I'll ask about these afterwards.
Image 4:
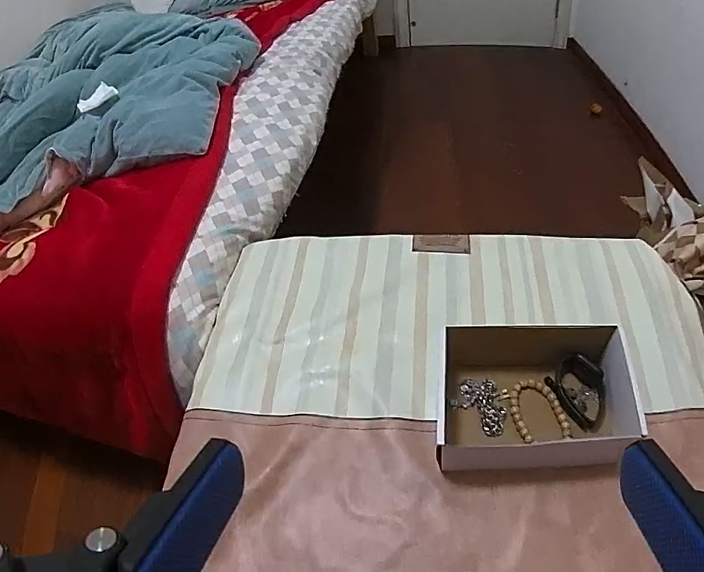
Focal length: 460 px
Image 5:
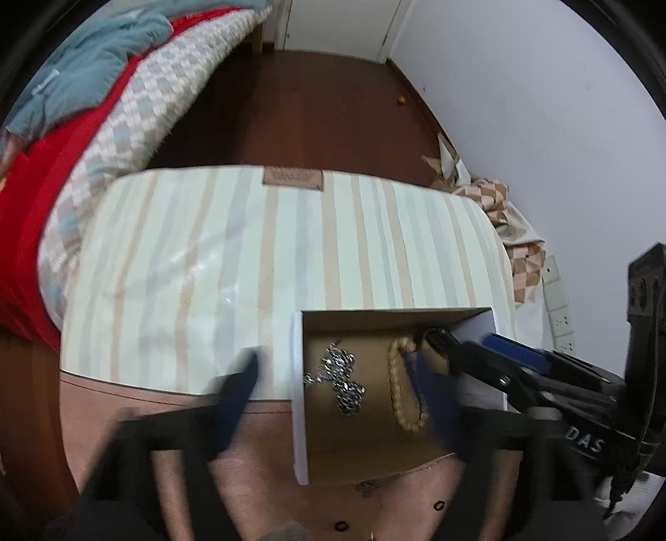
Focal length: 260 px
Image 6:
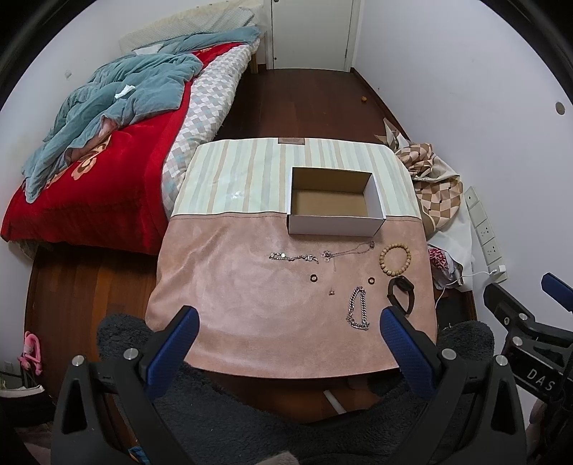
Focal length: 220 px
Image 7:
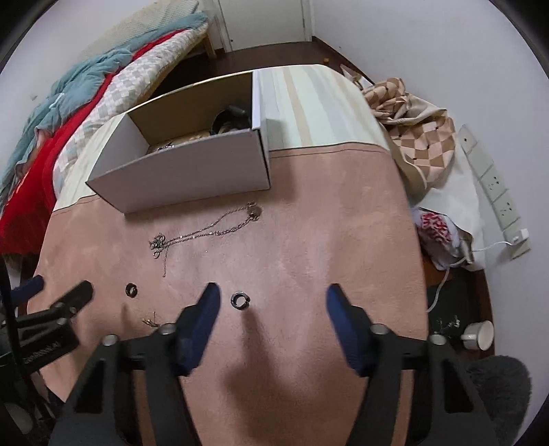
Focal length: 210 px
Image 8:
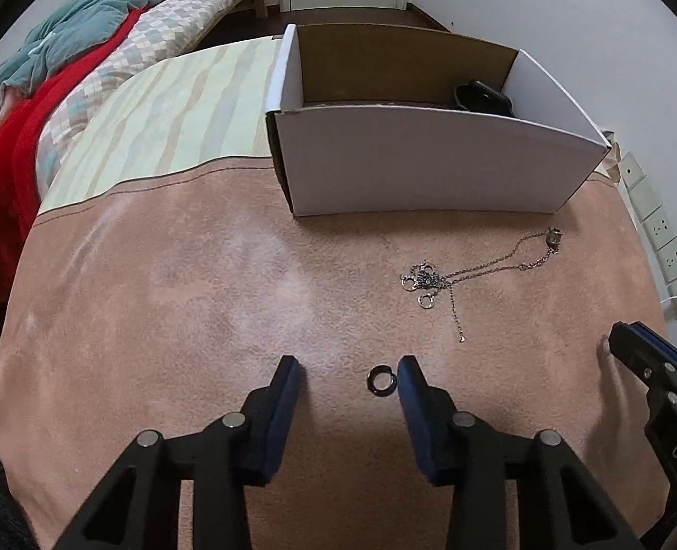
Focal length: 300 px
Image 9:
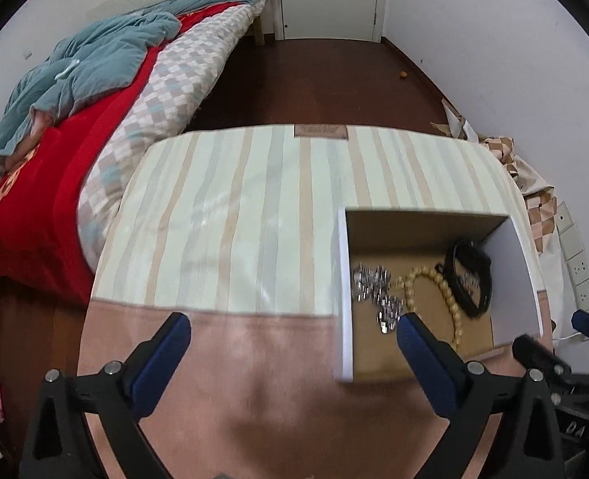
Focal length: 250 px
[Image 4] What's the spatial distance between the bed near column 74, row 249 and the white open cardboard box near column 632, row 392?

0.742 meters

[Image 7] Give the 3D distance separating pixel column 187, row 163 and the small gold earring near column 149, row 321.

0.140 meters

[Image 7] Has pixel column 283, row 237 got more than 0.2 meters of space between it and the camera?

No

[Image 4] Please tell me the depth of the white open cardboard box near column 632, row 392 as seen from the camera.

0.343 meters

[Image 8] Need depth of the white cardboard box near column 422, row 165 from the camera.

0.128 meters

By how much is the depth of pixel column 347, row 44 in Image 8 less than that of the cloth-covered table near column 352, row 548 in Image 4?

0.200 meters

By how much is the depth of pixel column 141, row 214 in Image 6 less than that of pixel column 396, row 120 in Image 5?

0.650 meters

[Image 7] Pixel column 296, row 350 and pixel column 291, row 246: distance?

0.081 meters

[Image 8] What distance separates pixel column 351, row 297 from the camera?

0.141 meters

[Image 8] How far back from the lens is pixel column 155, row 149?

0.192 meters

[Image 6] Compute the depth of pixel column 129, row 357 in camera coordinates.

0.061 meters

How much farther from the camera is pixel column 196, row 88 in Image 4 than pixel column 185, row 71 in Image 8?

0.544 meters

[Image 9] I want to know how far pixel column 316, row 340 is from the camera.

0.203 meters

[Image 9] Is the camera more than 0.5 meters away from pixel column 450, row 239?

No

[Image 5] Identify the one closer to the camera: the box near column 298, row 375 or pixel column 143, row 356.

The box near column 298, row 375

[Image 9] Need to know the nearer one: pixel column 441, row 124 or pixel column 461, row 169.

Pixel column 461, row 169

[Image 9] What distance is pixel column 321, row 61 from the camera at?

1.387 meters

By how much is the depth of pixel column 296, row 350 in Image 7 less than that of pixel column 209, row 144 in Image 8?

0.055 meters

